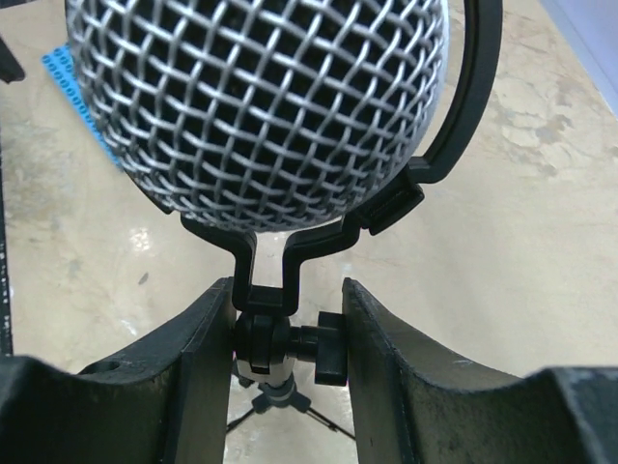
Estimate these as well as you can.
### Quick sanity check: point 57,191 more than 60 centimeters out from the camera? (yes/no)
No

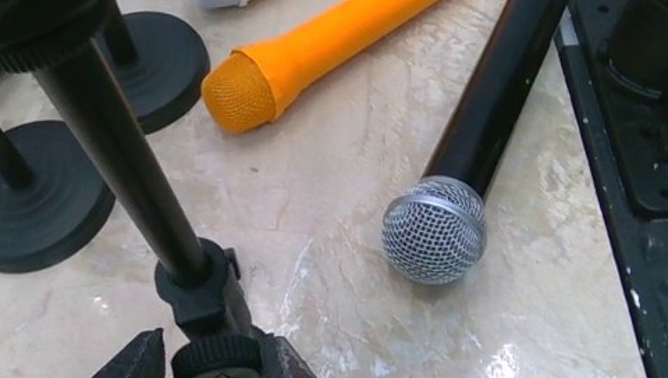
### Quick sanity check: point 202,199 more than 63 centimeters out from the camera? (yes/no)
No

